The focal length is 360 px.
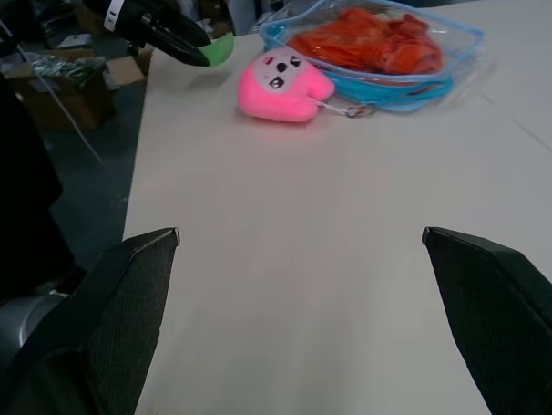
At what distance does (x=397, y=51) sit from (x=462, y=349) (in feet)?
1.349

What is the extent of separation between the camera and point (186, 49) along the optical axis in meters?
0.411

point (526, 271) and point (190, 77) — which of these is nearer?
point (526, 271)

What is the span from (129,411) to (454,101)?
0.445 metres

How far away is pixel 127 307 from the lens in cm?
6.8

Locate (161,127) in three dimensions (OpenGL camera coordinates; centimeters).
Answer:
(-13.1, 9.2, -40.9)

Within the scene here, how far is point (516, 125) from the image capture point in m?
0.369

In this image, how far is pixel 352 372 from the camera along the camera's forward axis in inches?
7.51

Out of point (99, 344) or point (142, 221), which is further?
point (142, 221)

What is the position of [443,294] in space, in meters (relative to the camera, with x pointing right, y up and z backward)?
(0.043, -0.022, -0.093)

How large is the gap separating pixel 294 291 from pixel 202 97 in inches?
12.15

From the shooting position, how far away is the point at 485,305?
74mm

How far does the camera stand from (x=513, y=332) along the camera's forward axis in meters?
0.066

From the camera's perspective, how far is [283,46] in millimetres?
421

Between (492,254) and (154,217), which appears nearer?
(492,254)

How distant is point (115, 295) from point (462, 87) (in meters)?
0.478

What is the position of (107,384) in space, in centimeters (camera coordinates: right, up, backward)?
(-2.8, -3.0, -6.0)

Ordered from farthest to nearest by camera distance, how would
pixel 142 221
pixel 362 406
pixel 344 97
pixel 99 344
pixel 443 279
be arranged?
pixel 344 97 > pixel 142 221 > pixel 362 406 > pixel 443 279 > pixel 99 344

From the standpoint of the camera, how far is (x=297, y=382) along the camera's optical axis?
192 millimetres

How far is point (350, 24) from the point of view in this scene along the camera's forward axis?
47.9cm

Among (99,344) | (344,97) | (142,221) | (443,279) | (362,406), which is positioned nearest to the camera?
(99,344)

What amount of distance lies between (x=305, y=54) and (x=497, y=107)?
0.226 meters
